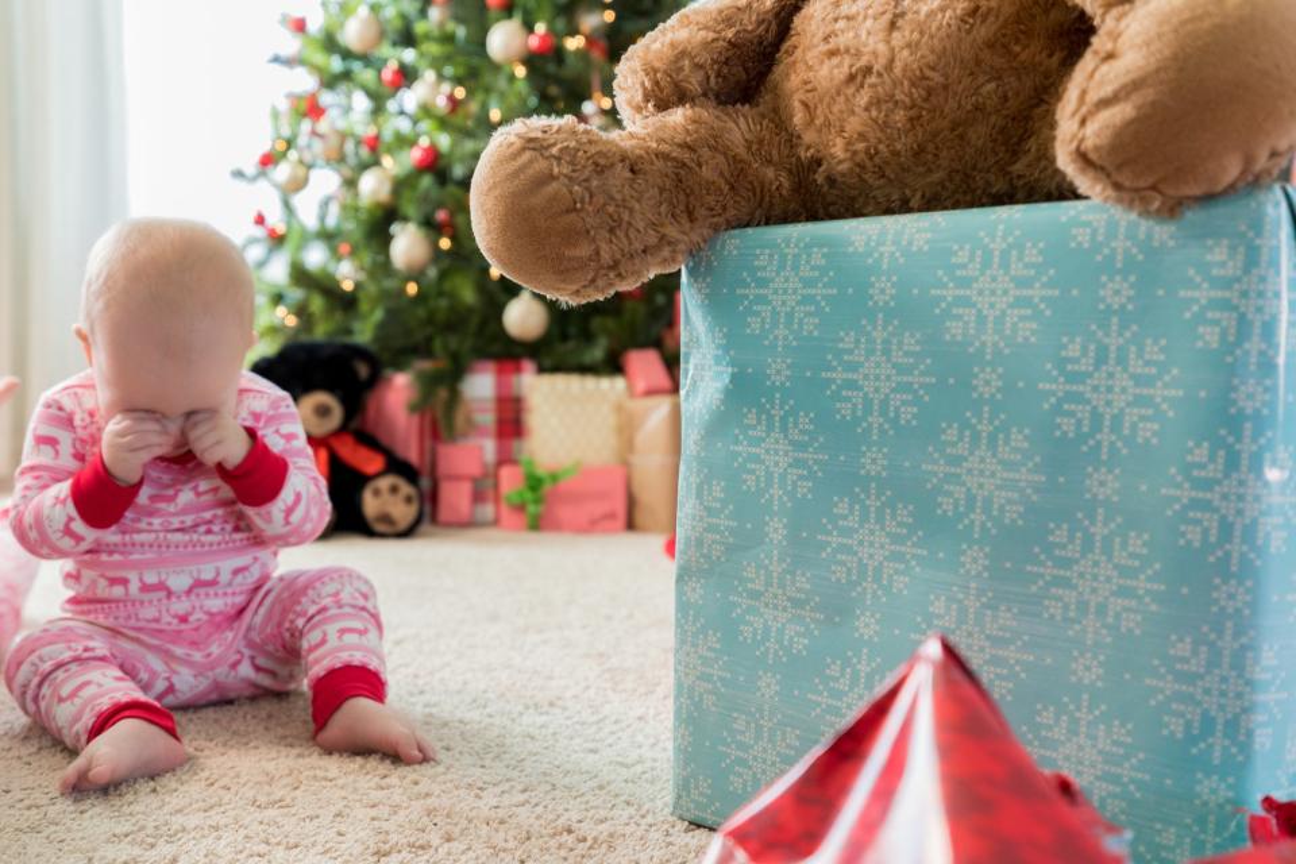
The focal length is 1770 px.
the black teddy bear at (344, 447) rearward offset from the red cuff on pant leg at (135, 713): 3.5ft
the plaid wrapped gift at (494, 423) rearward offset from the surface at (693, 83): 4.1ft
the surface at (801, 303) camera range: 4.1ft
